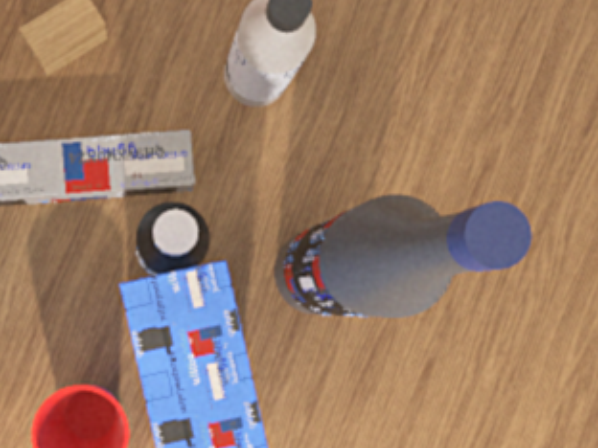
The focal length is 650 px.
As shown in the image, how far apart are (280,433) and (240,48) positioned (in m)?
0.33

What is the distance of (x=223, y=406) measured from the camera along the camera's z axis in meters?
0.35

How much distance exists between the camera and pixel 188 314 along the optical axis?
1.167 feet

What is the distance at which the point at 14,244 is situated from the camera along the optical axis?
0.54 meters

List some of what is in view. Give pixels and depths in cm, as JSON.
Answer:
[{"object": "bottle", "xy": [171, 238], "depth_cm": 43.3}]

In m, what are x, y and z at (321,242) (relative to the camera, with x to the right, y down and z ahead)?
(0.014, 0.013, 0.446)

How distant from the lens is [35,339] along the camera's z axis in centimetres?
53.0

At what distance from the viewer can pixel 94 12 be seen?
544 millimetres

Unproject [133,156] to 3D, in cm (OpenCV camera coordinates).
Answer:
(-13.7, -5.7, 53.4)

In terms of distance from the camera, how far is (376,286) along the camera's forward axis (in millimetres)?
387

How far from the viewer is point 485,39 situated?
660 millimetres

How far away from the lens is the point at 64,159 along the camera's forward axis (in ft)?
1.71
